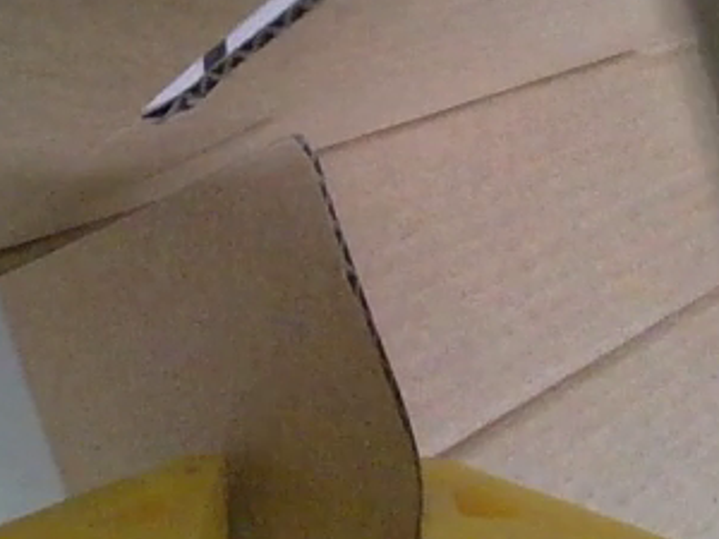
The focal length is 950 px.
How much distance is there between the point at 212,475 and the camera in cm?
8.7

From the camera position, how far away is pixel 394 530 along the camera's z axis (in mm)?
84

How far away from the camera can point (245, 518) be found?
0.093 m

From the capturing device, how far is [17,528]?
76 millimetres

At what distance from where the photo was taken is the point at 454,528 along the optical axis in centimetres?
7.8

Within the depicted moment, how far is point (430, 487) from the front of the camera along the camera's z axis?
0.085m
